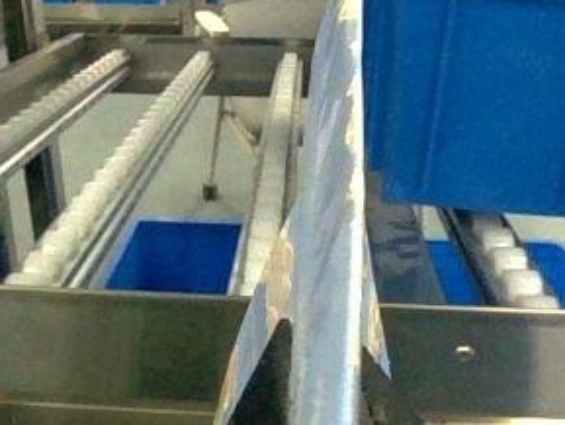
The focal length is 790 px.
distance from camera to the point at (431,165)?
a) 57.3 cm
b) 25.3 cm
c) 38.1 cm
a)
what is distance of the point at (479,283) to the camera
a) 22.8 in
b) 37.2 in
a)
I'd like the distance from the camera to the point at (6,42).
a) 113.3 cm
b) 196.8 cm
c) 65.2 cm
a)
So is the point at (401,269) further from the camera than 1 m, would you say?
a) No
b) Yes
a)
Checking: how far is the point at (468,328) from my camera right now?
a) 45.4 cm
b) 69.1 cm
a)
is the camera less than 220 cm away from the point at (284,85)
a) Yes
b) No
a)
